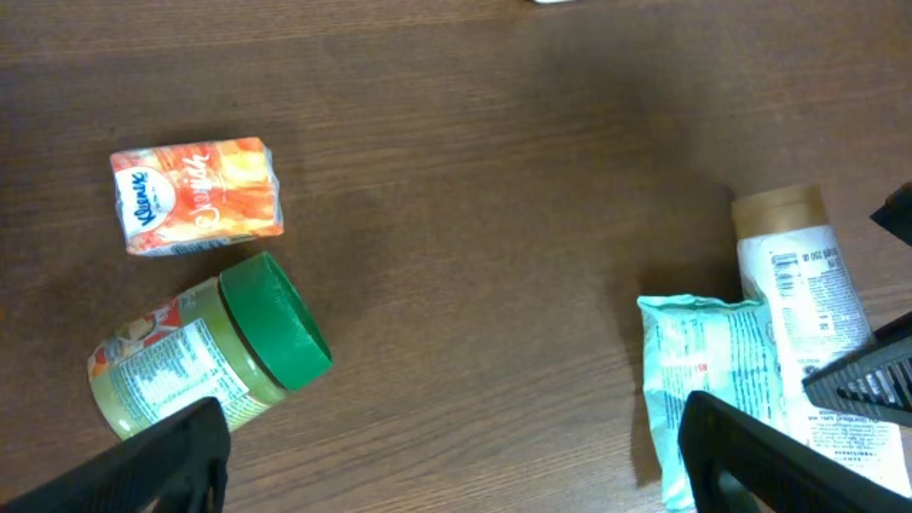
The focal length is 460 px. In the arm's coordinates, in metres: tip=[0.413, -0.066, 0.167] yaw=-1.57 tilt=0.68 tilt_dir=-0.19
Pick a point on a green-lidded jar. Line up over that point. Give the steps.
Green-lidded jar: at (225, 344)
Where the gripper would land: (407, 378)
Error right in the image ≈ -0.079 m
Error up in the image ≈ 0.017 m
Image right, in the arm's axes = (cos(yaw), sin(yaw)) = (cos(-1.57), sin(-1.57)) = (0.001, -1.000)
Image up, in the arm's axes = (-sin(yaw), cos(yaw)) = (1.000, 0.001)
Move = error right × image right + error up × image up = -0.079 × (0.001, -1.000) + 0.017 × (1.000, 0.001) = (0.017, 0.079) m
Target = tip + move = (0.413, -0.066) + (0.017, 0.079) = (0.430, 0.013) m
Length of the move = √(0.017² + 0.079²) = 0.081 m
Lined up to begin with (within 0.02 m)? 0.081 ≥ 0.02, so no
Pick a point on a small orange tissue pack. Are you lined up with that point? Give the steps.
Small orange tissue pack: at (197, 190)
Where the gripper would land: (407, 378)
Error right in the image ≈ -0.114 m
Error up in the image ≈ 0.095 m
Image right, in the arm's axes = (cos(yaw), sin(yaw)) = (cos(-1.57), sin(-1.57)) = (0.001, -1.000)
Image up, in the arm's axes = (-sin(yaw), cos(yaw)) = (1.000, 0.001)
Move = error right × image right + error up × image up = -0.114 × (0.001, -1.000) + 0.095 × (1.000, 0.001) = (0.095, 0.114) m
Target = tip + move = (0.413, -0.066) + (0.095, 0.114) = (0.508, 0.048) m
Length of the move = √(0.095² + 0.114²) = 0.148 m
Lined up (within 0.02 m)? 0.148 ≥ 0.02, so no
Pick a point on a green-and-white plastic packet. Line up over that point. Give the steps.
Green-and-white plastic packet: at (710, 344)
Where the gripper would land: (407, 378)
Error right in the image ≈ 0.170 m
Error up in the image ≈ 0.021 m
Image right, in the arm's axes = (cos(yaw), sin(yaw)) = (cos(-1.57), sin(-1.57)) = (0.001, -1.000)
Image up, in the arm's axes = (-sin(yaw), cos(yaw)) = (1.000, 0.001)
Move = error right × image right + error up × image up = 0.170 × (0.001, -1.000) + 0.021 × (1.000, 0.001) = (0.021, -0.170) m
Target = tip + move = (0.413, -0.066) + (0.021, -0.170) = (0.434, -0.236) m
Length of the move = √(0.021² + (-0.170)²) = 0.171 m
Lined up to begin with (within 0.02 m)? 0.171 ≥ 0.02, so no
